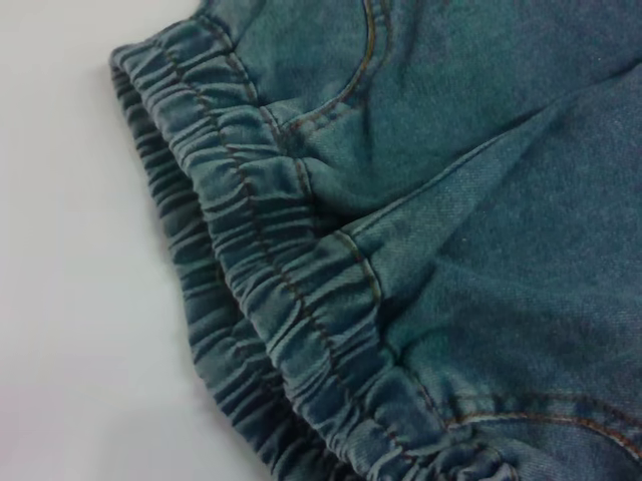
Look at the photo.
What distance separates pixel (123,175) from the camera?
About 24.5 centimetres.
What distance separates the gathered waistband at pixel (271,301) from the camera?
About 21.2 centimetres.
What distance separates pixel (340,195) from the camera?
About 23.0 centimetres.
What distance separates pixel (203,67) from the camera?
About 23.8 centimetres.
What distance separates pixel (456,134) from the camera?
About 25.2 centimetres.
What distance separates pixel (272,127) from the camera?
About 23.7 centimetres.
